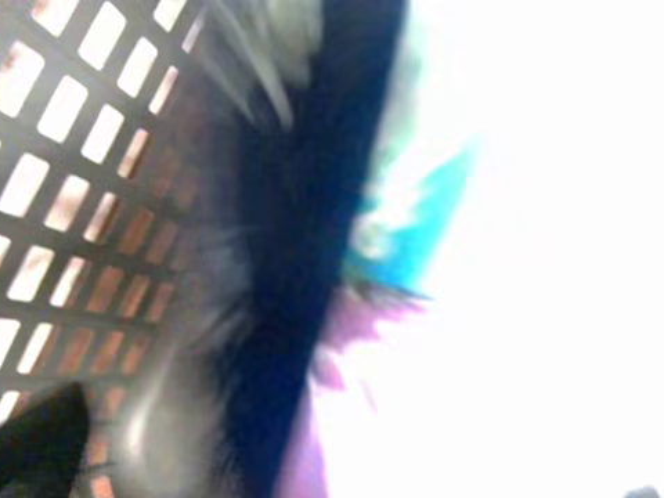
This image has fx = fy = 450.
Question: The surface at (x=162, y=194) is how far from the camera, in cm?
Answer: 23.2 cm.

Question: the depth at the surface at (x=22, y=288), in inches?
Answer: 7.3 in.

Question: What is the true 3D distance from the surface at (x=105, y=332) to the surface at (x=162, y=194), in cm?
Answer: Just about 8.1 cm.

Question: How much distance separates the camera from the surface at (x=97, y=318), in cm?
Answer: Approximately 22.4 cm.

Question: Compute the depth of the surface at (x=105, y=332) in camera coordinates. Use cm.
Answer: The camera is 23.1 cm from the surface at (x=105, y=332).

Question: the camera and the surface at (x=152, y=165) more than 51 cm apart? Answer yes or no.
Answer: No

